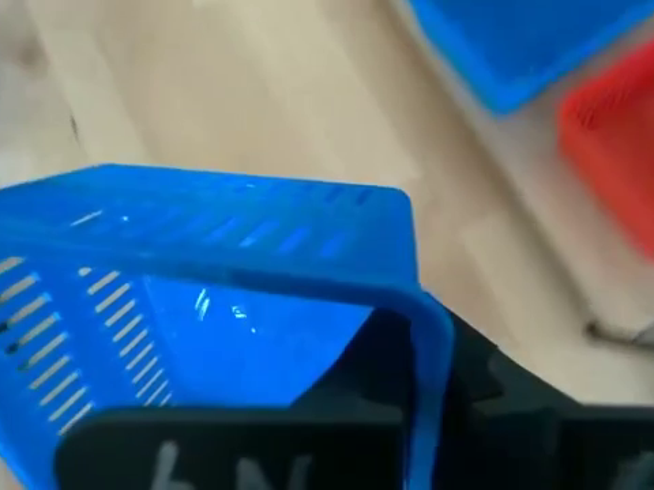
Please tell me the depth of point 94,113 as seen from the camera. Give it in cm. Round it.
Somewhere near 39 centimeters.
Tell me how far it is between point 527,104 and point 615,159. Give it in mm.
Just about 64 millimeters.
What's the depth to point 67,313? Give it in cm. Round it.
14 centimeters from the camera.
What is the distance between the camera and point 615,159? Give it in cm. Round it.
The camera is 25 centimeters from point 615,159.
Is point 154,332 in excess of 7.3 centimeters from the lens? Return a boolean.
True
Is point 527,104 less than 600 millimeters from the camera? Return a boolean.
True
